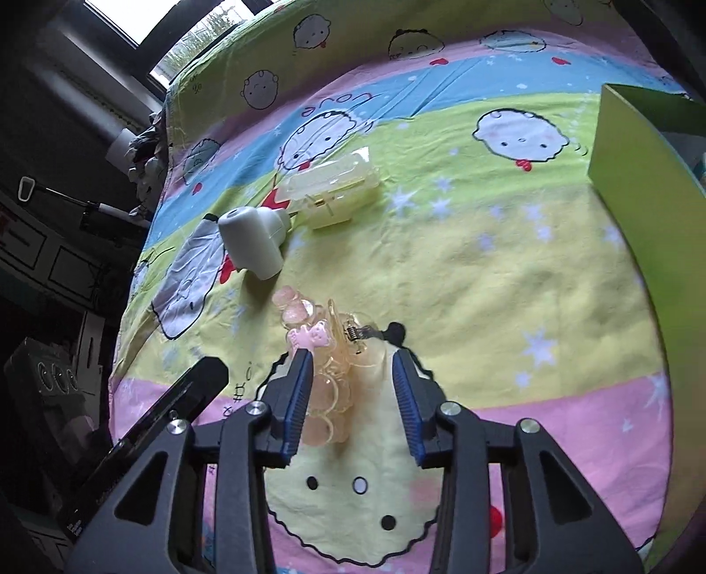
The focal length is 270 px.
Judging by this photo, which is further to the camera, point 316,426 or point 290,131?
point 290,131

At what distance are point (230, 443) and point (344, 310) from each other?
116mm

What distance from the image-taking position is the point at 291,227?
0.730 ft

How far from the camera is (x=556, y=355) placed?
0.103m

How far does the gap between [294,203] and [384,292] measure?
4.11 inches

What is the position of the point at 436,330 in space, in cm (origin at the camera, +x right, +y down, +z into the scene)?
(4.4, 2.2, 13.9)

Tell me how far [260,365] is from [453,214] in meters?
0.168

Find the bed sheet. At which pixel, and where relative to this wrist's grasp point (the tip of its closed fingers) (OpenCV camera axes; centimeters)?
(508, 274), offset (8.3, -4.4, 0.2)

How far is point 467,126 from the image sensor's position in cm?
18.3

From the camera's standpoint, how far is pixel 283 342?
7.08 inches

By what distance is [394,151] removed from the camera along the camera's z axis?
20.6cm

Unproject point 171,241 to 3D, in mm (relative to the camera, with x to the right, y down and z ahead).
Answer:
(-293, -75, 358)

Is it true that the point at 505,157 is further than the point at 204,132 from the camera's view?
No

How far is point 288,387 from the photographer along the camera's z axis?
0.301 ft

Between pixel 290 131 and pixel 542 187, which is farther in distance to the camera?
pixel 290 131

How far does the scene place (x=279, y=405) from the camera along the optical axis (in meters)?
0.082

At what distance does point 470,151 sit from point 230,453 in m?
0.222

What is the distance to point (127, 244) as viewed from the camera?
3.267 ft
